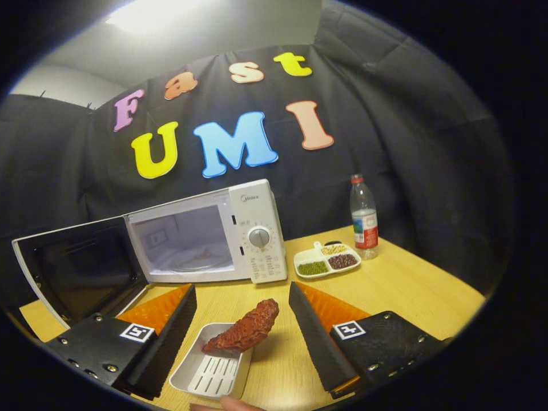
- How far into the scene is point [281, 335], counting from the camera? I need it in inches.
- 8.0 in
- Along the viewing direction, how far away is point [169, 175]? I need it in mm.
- 797 mm
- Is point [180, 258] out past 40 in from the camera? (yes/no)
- no
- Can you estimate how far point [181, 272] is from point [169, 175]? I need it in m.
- 0.601 m
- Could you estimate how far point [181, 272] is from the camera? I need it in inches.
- 16.2 in
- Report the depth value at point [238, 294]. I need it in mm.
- 345 mm
